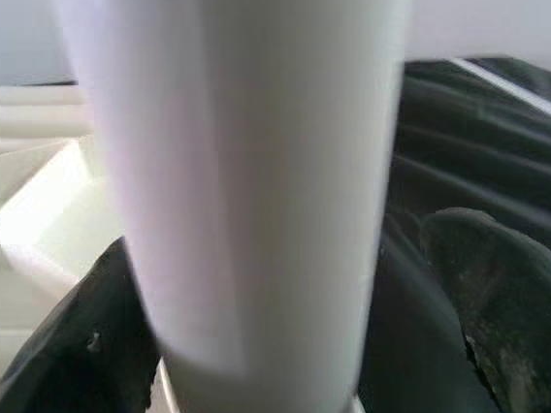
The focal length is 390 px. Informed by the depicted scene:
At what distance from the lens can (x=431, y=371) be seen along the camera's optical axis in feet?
0.23

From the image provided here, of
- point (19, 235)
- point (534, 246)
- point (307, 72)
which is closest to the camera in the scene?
point (307, 72)

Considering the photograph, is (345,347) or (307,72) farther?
(345,347)

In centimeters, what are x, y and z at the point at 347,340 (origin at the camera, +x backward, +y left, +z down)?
(-7.2, -1.3, 2.4)

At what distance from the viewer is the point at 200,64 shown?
4.5 cm

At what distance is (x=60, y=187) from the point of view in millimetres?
240

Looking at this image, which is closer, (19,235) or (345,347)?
(345,347)

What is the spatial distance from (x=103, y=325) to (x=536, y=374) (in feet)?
0.22

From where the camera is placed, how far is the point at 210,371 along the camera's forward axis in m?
0.06

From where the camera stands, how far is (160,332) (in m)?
0.07

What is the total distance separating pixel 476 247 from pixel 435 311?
1.5 cm

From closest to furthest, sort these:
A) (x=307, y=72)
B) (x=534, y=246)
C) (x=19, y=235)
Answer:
(x=307, y=72)
(x=534, y=246)
(x=19, y=235)

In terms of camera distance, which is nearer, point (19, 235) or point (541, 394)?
point (541, 394)

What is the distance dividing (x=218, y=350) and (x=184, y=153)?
3.1 centimetres

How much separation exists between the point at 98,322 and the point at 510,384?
2.67 inches

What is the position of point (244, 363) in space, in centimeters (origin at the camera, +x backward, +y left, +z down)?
(-6.2, 0.5, 2.4)

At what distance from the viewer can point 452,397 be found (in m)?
0.07

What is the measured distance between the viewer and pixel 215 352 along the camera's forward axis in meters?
0.06

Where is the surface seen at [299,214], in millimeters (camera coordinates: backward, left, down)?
(-58, -3, 1)

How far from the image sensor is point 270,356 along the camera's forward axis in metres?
0.06

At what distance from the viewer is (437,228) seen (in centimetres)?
8.6
